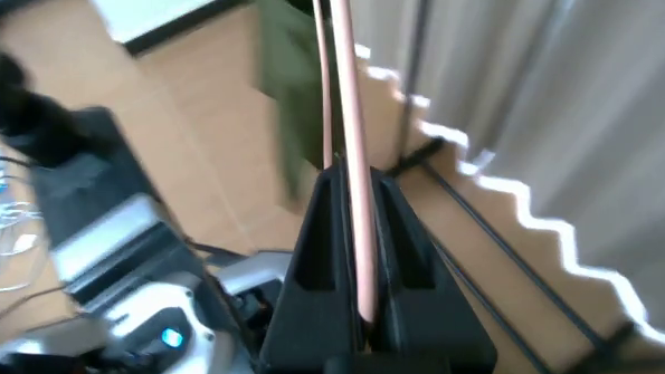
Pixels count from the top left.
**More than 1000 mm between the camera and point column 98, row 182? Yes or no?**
No

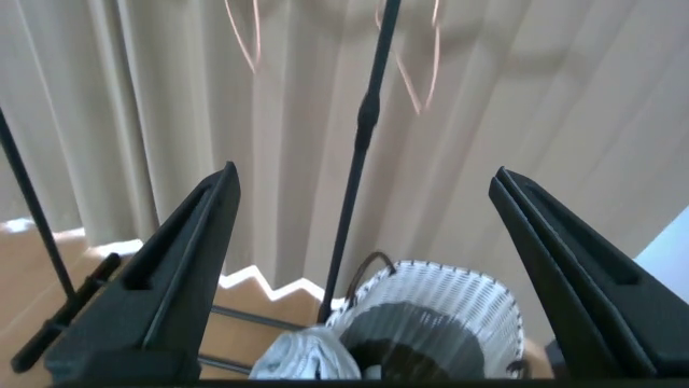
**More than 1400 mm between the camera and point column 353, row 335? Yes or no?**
No

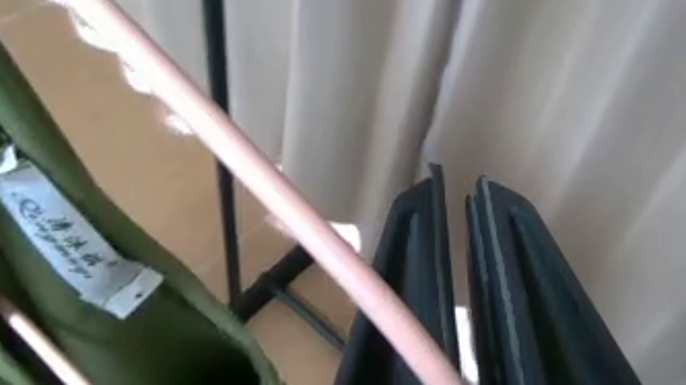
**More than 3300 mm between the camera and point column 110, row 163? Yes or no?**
No

